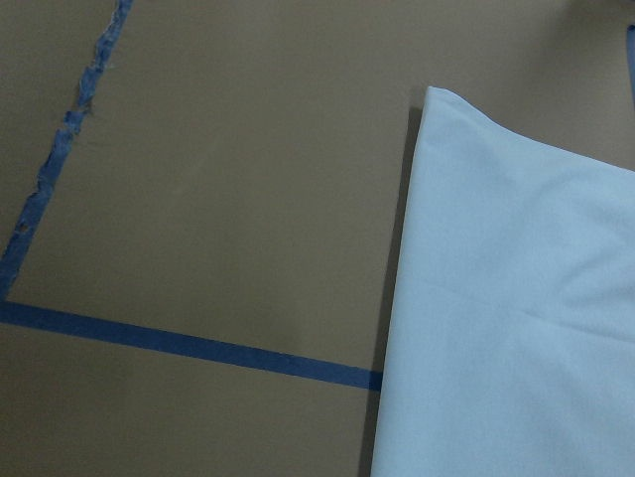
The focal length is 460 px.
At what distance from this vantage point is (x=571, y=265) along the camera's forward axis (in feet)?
0.988

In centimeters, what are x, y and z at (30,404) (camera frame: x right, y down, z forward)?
(-12.9, 7.3, 20.5)

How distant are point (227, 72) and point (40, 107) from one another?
109mm

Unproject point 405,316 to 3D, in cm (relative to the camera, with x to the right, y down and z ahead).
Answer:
(4.9, 4.2, 25.8)

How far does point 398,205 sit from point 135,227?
0.155 m

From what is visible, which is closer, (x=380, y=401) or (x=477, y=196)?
(x=380, y=401)

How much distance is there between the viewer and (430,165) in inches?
11.90

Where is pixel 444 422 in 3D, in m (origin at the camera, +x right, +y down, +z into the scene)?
(0.067, 0.095, 0.242)

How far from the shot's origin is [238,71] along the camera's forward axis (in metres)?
0.296

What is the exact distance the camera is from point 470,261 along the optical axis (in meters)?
0.283

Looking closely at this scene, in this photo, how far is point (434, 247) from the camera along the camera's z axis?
279mm

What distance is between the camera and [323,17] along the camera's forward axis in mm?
330

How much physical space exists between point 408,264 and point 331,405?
0.299 ft

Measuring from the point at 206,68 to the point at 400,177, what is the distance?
141 millimetres

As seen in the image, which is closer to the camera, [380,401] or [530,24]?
[380,401]

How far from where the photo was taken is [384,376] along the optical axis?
245 millimetres

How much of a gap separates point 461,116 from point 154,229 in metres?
0.219

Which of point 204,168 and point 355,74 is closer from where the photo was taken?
point 204,168

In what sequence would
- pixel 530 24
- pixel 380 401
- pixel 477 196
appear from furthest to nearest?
pixel 530 24 → pixel 477 196 → pixel 380 401

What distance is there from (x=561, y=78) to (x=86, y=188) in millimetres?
356

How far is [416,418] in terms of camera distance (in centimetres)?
23.9

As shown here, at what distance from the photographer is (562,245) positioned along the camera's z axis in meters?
0.305

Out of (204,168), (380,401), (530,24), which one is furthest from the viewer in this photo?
(530,24)
